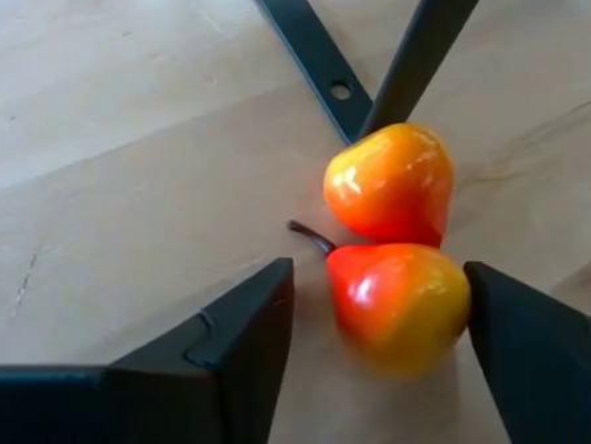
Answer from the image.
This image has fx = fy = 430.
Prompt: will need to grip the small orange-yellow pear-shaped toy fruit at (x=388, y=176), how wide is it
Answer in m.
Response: about 0.030 m

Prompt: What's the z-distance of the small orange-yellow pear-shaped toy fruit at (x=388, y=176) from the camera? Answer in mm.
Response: about 96 mm

